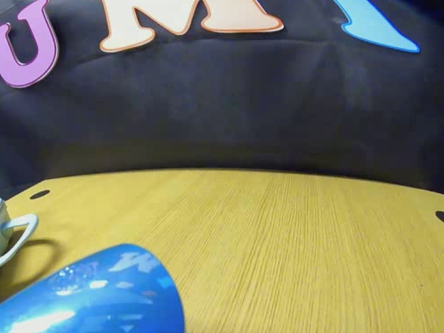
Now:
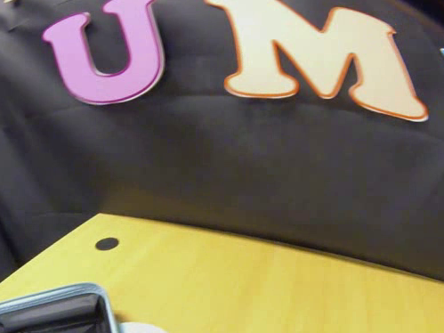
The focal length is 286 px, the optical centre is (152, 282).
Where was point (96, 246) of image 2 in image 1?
[30, 198]
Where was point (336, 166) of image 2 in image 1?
[208, 82]
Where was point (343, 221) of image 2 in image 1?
[233, 130]
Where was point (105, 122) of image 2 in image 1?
[30, 98]
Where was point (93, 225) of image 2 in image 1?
[36, 187]
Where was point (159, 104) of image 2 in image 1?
[63, 75]
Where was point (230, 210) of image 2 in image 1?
[134, 146]
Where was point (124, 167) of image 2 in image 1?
[49, 132]
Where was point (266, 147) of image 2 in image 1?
[146, 85]
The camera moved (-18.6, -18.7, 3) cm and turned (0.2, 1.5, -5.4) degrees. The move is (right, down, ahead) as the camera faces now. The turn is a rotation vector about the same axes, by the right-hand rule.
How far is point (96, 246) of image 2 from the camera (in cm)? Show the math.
Same point in image 1: (30, 198)
Lens distortion: too large to triangulate
Depth ≈ 65.6 cm
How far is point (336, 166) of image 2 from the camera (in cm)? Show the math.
Same point in image 1: (208, 82)
Lens distortion: too large to triangulate
Depth ≈ 38.9 cm
